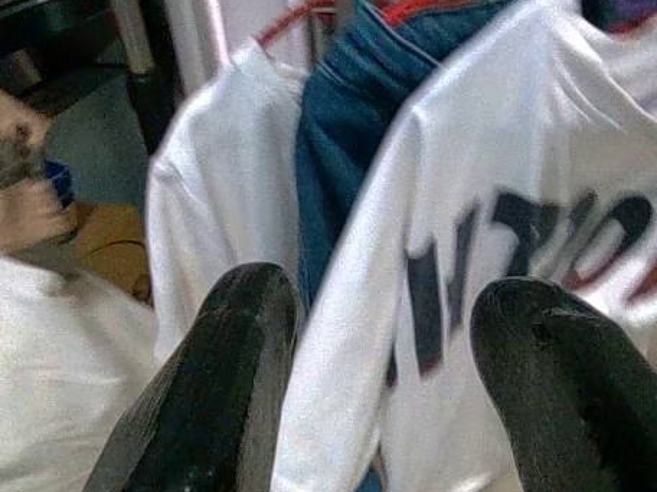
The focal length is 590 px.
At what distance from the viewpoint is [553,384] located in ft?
0.24

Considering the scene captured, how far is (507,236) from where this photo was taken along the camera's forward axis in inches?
14.08

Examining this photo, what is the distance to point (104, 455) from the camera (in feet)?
0.21

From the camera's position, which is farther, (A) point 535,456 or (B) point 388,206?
(B) point 388,206

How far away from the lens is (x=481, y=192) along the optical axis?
308 millimetres

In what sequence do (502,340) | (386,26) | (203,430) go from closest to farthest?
(203,430), (502,340), (386,26)

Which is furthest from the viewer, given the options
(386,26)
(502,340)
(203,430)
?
(386,26)

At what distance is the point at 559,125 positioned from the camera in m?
0.31

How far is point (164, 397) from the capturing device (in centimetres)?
6.6

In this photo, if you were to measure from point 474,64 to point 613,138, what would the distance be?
0.483 ft

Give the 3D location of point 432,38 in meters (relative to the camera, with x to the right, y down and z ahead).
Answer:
(0.047, -0.094, 0.260)

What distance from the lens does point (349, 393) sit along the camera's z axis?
0.29m

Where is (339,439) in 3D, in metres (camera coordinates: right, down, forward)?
(0.006, 0.101, 0.302)

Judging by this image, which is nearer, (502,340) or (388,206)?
(502,340)

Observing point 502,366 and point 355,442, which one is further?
point 355,442

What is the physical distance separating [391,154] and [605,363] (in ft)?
0.59

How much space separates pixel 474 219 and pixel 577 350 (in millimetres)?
258

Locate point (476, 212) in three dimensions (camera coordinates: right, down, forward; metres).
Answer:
(0.082, -0.019, 0.319)

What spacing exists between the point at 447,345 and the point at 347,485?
11.0 cm

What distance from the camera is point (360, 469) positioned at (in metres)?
0.33

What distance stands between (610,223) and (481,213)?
0.565 ft

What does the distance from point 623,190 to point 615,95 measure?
0.12 m

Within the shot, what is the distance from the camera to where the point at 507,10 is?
250mm
